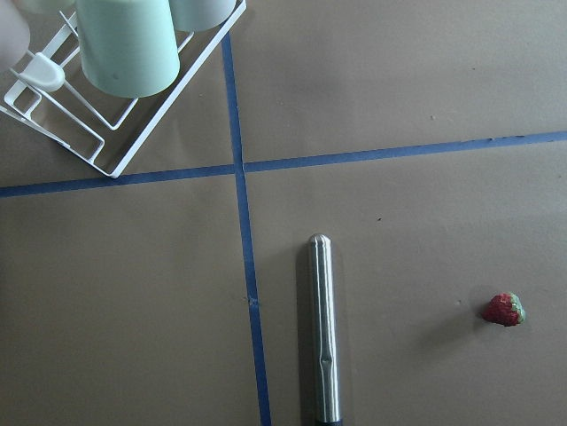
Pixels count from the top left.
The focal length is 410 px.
Please determine how far apart the spot at (510,320) and the spot at (10,378) are.
Options: 33.1 cm | 67.3 cm | 47.2 cm
47.2 cm
Distance from camera to the spot at (489,336): does it exceed 70 cm?
Options: No | Yes
No
quick q: the spot at (50,392) under 20 cm from the cam?
Options: No | Yes
No
